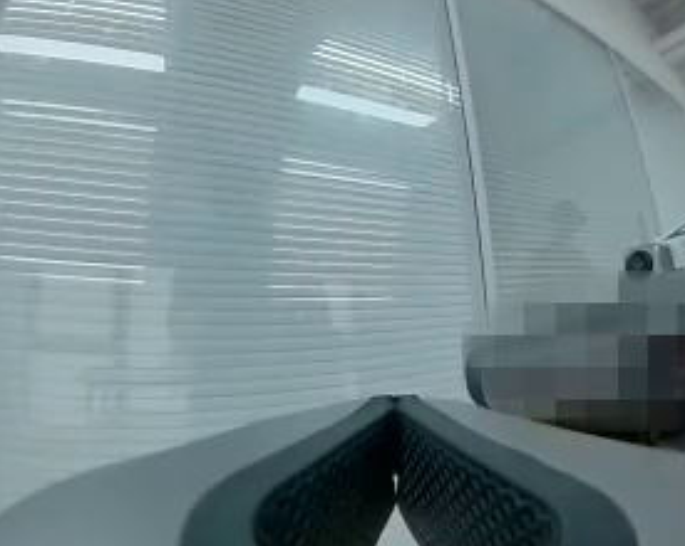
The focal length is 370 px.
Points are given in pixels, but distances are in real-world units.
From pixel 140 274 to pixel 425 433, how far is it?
22.33 inches

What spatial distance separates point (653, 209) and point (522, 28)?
2.937 feet

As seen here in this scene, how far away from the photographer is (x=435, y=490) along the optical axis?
0.293ft

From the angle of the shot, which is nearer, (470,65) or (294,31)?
(294,31)

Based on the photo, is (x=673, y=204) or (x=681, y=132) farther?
(x=681, y=132)

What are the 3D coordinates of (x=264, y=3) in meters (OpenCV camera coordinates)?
(-0.185, -0.571, 0.679)

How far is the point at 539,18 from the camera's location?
106.7 centimetres

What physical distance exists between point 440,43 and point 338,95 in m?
0.386

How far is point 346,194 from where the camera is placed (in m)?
0.706

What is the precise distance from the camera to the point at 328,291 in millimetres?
672

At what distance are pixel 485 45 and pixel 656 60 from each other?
1.707 metres

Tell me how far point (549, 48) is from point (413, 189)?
90.4cm

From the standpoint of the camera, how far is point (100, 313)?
0.523m

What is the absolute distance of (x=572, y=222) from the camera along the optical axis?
3.117 ft

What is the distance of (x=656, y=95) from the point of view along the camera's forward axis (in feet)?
4.672

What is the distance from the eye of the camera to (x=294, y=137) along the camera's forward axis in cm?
67.8

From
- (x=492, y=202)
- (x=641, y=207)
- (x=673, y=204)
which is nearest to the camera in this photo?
(x=492, y=202)

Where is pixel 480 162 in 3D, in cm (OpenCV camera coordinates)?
(33.3, -26.5, 83.8)

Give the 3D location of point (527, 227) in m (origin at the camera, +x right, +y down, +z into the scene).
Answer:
(0.469, -0.109, 0.873)

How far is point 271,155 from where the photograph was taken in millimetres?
657

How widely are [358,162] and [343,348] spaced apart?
0.360 m

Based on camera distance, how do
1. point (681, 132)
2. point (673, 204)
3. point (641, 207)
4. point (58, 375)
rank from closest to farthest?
point (58, 375), point (641, 207), point (673, 204), point (681, 132)

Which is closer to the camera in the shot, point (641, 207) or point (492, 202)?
point (492, 202)
